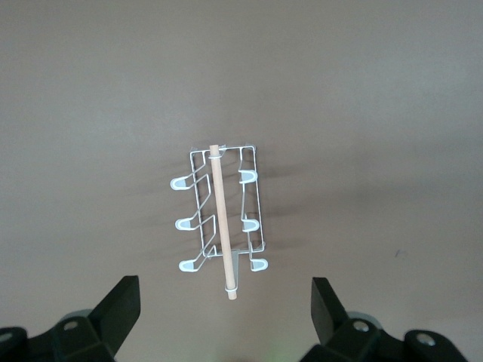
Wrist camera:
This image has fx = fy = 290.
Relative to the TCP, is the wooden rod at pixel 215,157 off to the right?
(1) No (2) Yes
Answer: (1) No
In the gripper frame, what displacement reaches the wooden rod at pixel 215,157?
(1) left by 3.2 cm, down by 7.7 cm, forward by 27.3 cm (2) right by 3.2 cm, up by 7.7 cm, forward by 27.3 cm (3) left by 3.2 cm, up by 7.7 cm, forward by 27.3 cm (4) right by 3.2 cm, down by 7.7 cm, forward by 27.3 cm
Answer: (3) left by 3.2 cm, up by 7.7 cm, forward by 27.3 cm
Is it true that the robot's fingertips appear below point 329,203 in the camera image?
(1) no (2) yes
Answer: (2) yes
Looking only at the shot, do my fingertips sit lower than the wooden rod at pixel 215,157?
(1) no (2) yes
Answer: (2) yes
